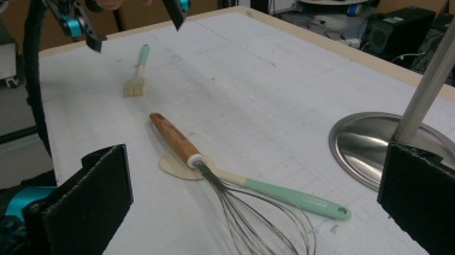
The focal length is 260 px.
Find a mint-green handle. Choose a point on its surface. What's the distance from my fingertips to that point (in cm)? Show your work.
Where the fingertips would meet: at (247, 157), depth ≈ 11.2 cm
Mint-green handle: at (309, 203), depth ≈ 25.1 cm
Forward = object depth - fingertip depth = 25.1 - 11.2 = 13.9 cm
Right of the fingertips ≈ 7.1 cm
Down from the fingertips ≈ 5.2 cm
Distance = sqrt(forward^2 + right^2 + down^2) = sqrt(13.9^2 + 7.1^2 + 5.2^2) = 16.5 cm
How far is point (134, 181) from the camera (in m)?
0.29
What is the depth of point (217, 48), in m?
0.55
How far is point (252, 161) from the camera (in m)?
0.30
